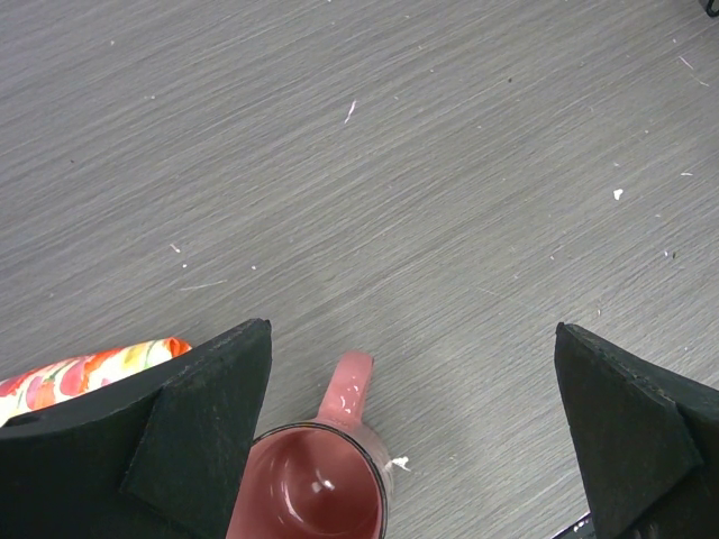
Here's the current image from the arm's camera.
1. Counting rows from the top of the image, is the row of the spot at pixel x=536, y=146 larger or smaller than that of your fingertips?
Smaller
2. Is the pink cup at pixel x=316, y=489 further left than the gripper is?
Yes
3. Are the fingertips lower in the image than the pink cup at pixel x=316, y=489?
No
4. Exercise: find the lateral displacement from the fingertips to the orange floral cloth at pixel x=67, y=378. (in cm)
Left: 23.3 cm
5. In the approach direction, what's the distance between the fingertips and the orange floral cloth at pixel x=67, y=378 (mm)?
70 mm
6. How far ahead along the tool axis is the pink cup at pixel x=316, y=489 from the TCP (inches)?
0.8 in
